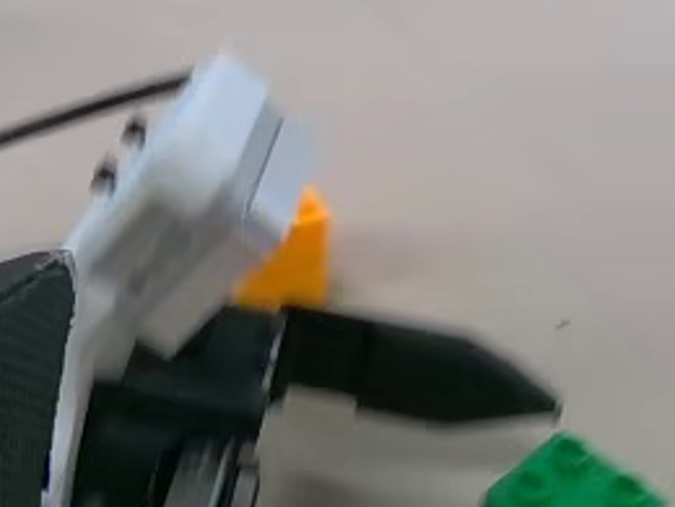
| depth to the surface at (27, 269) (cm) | 8.9 |
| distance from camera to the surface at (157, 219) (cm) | 17.3 |
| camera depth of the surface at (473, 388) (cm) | 26.4 |
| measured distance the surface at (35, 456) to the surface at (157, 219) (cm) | 8.6 |
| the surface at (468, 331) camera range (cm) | 33.3 |
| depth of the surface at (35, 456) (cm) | 9.0 |
